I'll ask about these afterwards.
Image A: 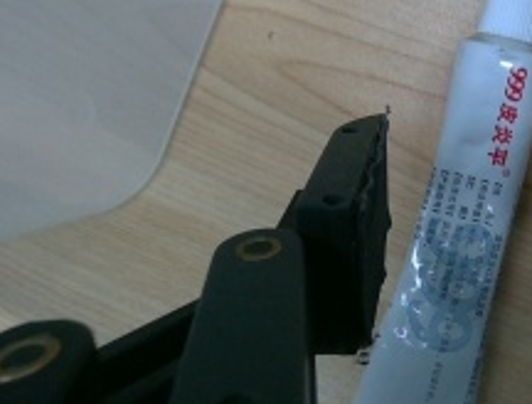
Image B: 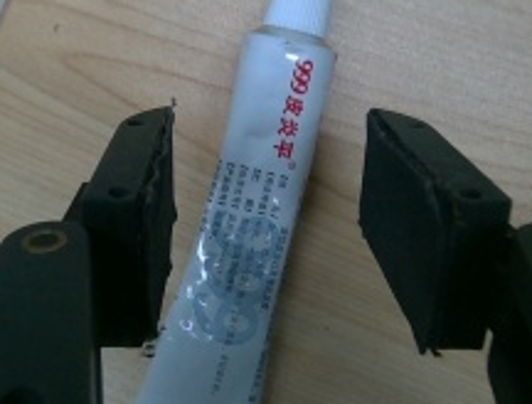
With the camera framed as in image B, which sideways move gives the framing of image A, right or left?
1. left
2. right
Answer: 1.
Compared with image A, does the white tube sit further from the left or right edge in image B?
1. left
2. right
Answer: 2.
